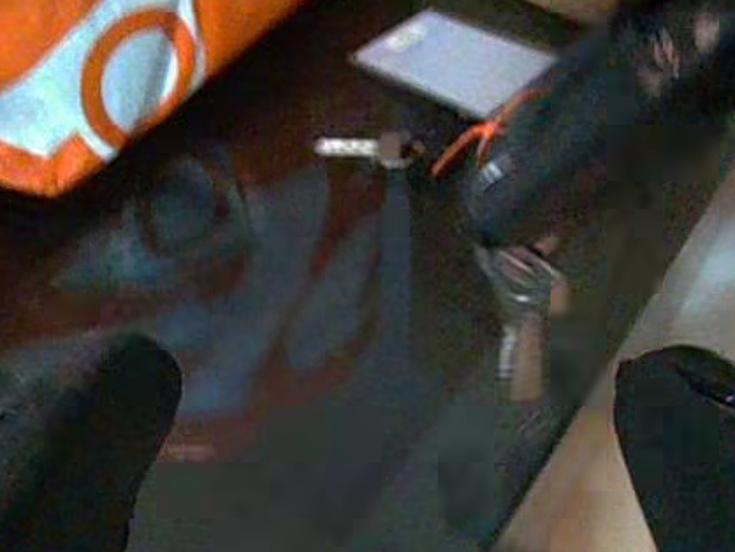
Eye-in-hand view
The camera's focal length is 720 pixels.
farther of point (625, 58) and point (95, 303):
point (95, 303)
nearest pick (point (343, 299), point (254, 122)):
point (343, 299)
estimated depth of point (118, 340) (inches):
3.3
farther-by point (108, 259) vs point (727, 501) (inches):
8.4
